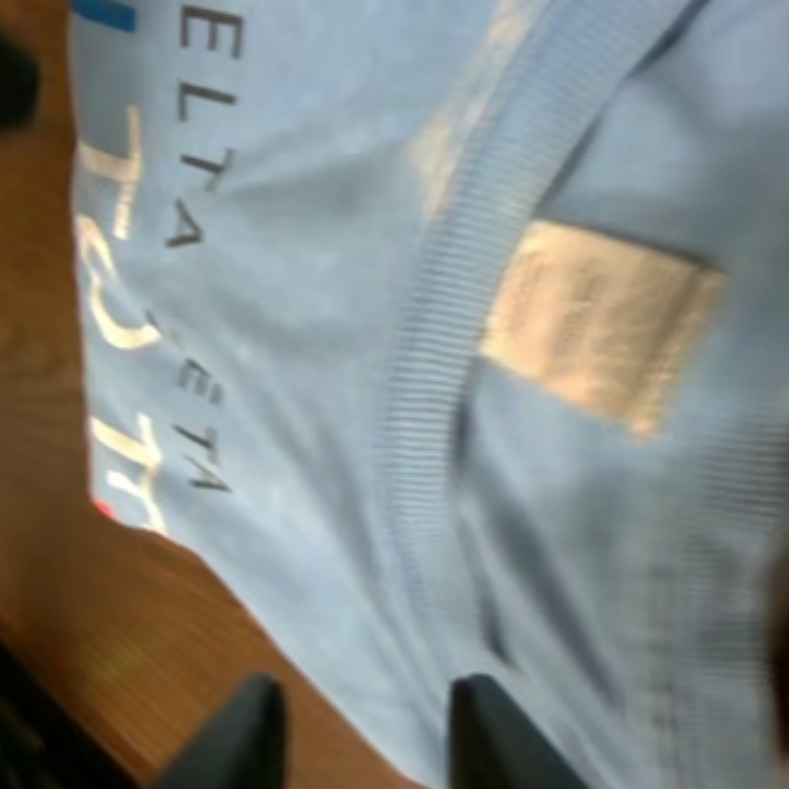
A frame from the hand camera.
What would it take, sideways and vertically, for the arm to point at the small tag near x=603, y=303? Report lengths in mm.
Right: 39mm / up: 37mm.
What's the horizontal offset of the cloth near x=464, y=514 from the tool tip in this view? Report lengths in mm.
Right: 19mm.
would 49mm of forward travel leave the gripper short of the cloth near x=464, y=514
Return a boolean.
True
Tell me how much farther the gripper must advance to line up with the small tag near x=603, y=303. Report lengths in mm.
53mm.
